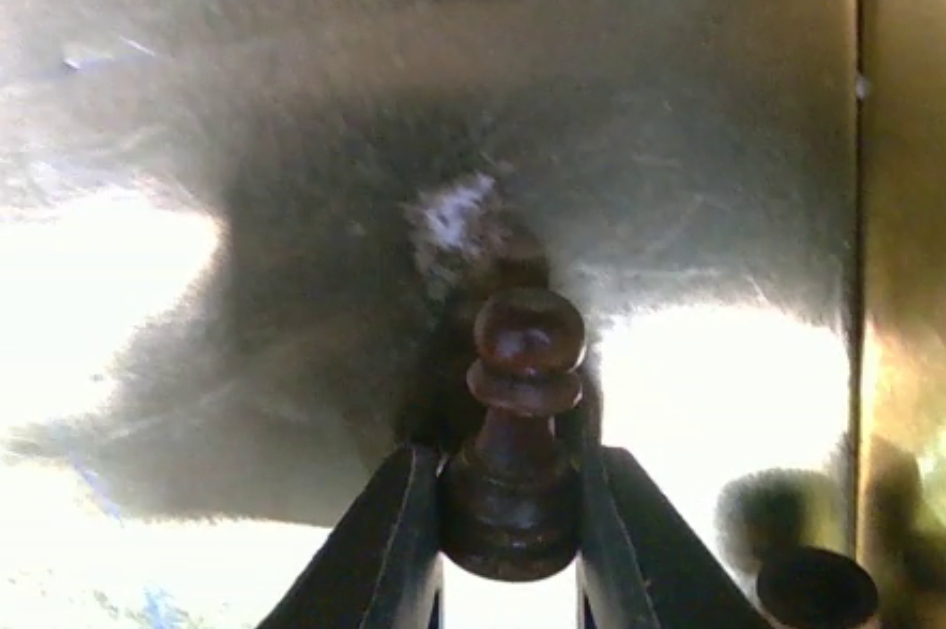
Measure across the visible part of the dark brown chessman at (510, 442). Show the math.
Real size ≈ 3.0 cm
Opposite edges: (505, 580), (517, 290)
Apparent size = √((517 − 505)² + (580 − 290)²) = 290 px
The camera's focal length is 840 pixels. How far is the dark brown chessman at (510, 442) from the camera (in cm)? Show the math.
Depth = focal length × real size / apparent size = 840 × 3.0 / 290 = 8.7 cm
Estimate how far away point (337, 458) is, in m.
0.095
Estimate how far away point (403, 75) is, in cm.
8.2
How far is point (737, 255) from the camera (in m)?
0.092
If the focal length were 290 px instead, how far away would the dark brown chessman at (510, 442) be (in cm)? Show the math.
Depth = focal length × real size / apparent size = 290 × 3.0 / 290 = 3.0 cm
